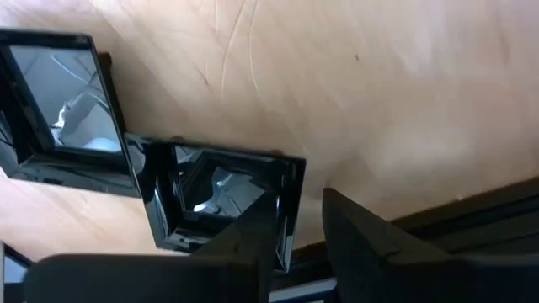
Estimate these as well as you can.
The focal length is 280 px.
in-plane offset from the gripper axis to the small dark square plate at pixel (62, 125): 10cm left; 3cm up.
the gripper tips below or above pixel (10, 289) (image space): Above.
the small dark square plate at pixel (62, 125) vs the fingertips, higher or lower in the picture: Higher.
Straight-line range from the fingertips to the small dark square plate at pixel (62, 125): 10cm.
